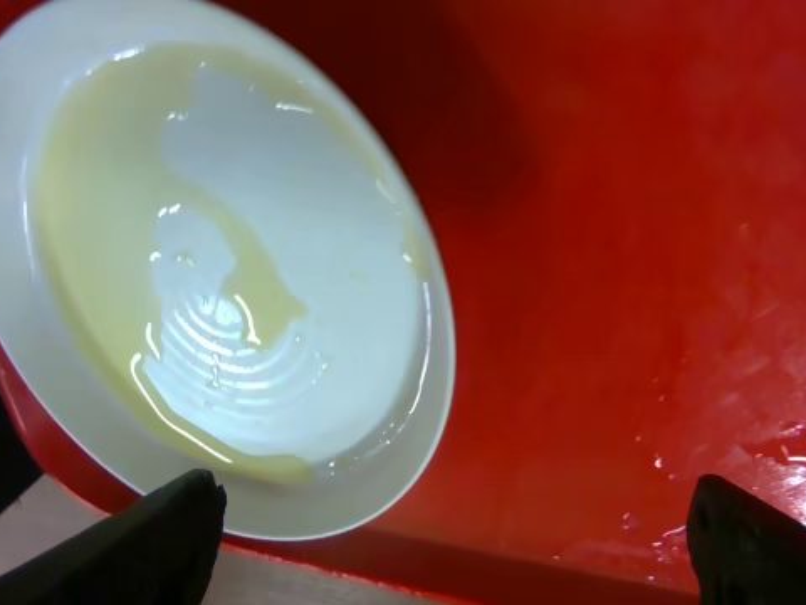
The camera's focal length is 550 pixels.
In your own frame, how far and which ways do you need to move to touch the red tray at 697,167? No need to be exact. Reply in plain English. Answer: I'd say 6cm to the right, 4cm up and 7cm forward.
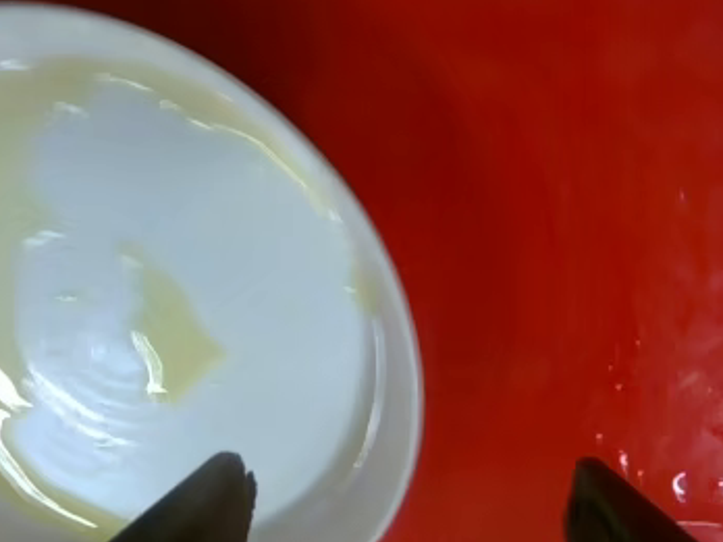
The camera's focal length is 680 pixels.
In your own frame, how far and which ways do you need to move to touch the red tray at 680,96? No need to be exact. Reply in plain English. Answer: I'd say 6cm to the right, 4cm up and 8cm forward.
